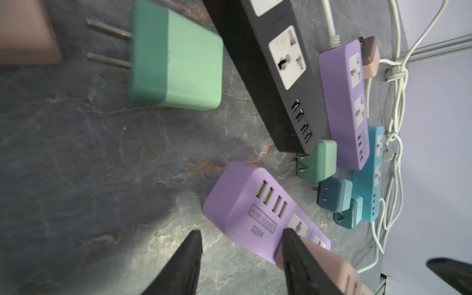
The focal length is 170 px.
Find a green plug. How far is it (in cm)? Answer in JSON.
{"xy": [315, 165], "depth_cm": 17.6}
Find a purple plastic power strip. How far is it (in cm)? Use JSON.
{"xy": [249, 207], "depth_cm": 11.2}
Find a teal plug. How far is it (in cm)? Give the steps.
Location: (335, 193)
Endpoints: (332, 211), (337, 178)
Apparent size = sqrt((337 - 332)^2 + (211 - 178)^2) = 33 px
True size: about 4.1 cm
Depth = focal length * true size / apparent size = 170 * 4.1 / 33 = 21.1 cm
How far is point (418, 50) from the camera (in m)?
0.579
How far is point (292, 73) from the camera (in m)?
0.132
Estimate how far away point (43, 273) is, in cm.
7.7
